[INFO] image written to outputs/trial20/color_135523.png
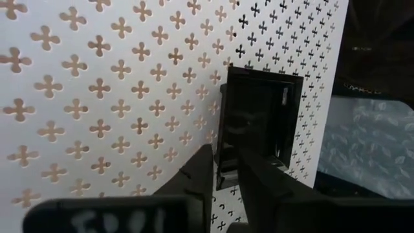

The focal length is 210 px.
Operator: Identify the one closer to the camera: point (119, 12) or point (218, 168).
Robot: point (119, 12)
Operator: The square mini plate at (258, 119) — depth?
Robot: 13.0 cm
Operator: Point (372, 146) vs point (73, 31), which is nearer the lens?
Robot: point (73, 31)
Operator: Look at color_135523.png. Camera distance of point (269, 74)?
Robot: 11.7 cm
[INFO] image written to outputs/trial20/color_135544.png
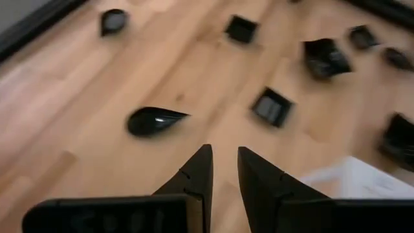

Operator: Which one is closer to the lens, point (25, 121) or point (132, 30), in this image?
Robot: point (25, 121)
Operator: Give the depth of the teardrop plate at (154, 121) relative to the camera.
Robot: 31.6 cm
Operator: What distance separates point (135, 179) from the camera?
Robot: 29.5 cm
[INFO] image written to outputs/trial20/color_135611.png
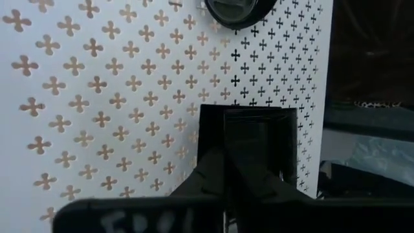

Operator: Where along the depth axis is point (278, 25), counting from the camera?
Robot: 14.7 cm
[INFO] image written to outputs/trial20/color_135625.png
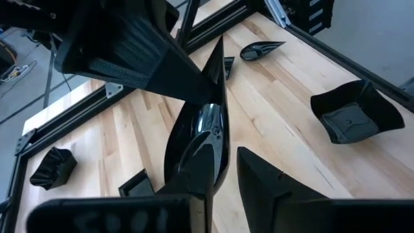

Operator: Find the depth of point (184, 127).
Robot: 13.2 cm
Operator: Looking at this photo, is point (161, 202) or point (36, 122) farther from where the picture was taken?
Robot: point (36, 122)
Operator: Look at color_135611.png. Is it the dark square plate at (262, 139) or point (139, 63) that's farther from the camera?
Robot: the dark square plate at (262, 139)
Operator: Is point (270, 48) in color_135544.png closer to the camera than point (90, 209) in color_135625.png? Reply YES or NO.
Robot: NO
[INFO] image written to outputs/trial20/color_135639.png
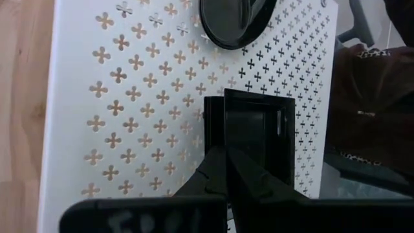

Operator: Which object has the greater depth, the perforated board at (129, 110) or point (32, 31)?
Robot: point (32, 31)
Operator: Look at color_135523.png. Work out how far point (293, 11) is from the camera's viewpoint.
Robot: 13.6 cm
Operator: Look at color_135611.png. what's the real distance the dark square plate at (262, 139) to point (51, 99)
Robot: 10.9 cm
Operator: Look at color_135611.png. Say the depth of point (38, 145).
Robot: 8.5 cm
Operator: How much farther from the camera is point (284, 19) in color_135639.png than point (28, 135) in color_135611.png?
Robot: 8.4 cm
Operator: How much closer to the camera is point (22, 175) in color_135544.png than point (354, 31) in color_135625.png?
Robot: 98.7 cm
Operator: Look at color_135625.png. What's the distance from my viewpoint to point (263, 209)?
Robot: 7.0 cm
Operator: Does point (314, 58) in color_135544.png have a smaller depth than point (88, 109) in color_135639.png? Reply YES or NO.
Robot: NO
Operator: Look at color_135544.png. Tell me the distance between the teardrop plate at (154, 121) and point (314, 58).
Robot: 32.3 cm
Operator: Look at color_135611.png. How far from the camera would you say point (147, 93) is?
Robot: 10.5 cm
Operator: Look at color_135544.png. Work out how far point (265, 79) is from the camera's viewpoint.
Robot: 39.9 cm
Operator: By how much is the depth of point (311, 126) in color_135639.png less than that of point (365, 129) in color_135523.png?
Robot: 152.8 cm
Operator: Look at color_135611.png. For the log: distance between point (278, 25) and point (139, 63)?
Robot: 10.3 cm
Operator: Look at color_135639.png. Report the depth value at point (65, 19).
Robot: 8.8 cm
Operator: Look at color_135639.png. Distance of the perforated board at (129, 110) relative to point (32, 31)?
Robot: 17.6 cm
